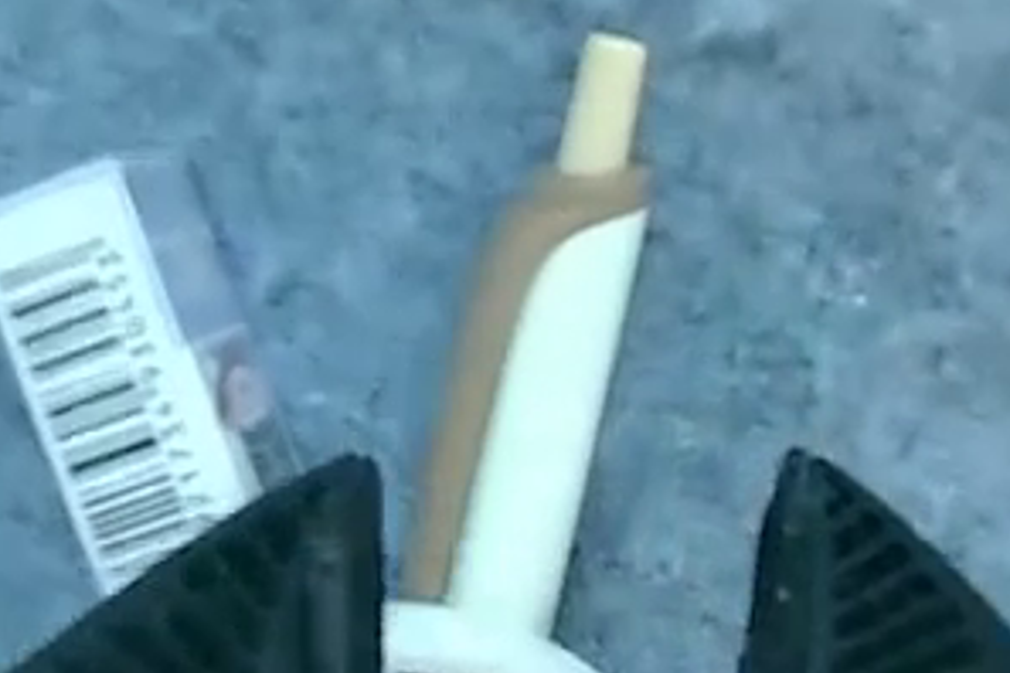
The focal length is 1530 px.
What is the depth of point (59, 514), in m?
0.150
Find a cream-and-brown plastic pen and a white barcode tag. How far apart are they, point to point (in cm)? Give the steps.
Cream-and-brown plastic pen: at (518, 385), depth ≈ 13.0 cm
White barcode tag: at (117, 348), depth ≈ 13.1 cm
Offset in the image plane ≈ 3.4 cm
Depth offset = 13.1 - 13.0 = 0.1 cm
Straight-line distance = √(offset in the image plane² + depth offset²) = √(3.4² + 0.1²) = 3.4 cm
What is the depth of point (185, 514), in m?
0.131
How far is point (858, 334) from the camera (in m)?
0.131
